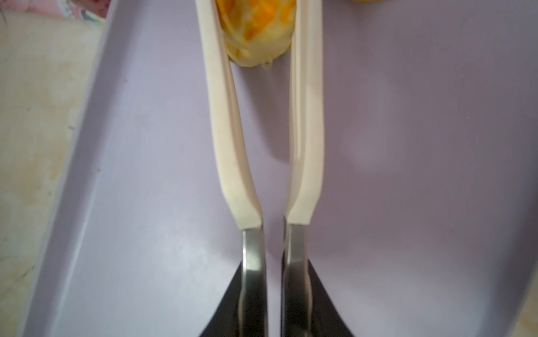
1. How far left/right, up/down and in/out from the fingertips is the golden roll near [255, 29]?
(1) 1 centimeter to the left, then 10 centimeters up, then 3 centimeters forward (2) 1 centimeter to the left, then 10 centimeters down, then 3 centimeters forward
1
